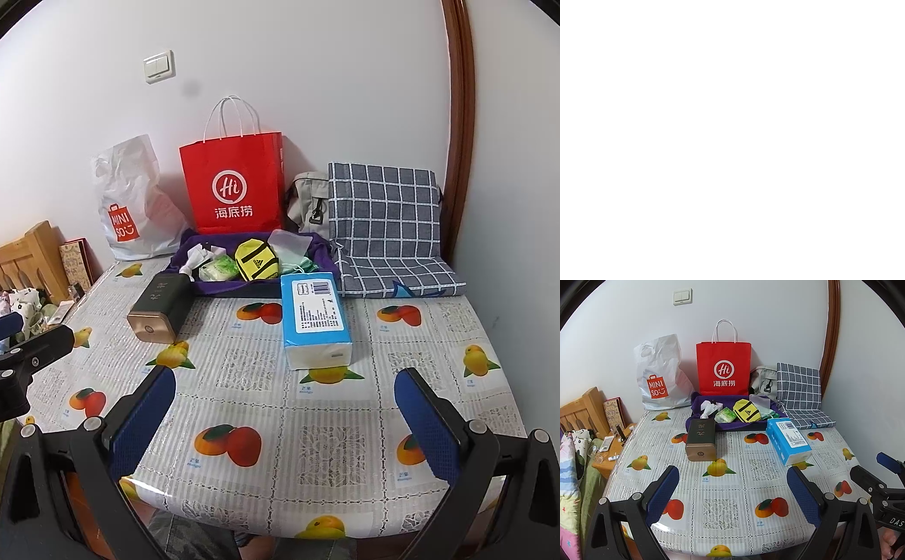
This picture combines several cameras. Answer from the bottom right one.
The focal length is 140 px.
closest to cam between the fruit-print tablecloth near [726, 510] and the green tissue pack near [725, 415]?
The fruit-print tablecloth.
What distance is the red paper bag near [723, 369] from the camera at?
The red paper bag near [723, 369] sits about 0.563 m away.
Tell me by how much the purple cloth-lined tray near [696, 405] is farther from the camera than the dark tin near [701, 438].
Looks like 0.197 m.
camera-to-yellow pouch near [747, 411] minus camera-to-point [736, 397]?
Just about -0.111 m.
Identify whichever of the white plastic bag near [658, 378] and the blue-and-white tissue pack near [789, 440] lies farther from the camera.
The white plastic bag sits farther back.
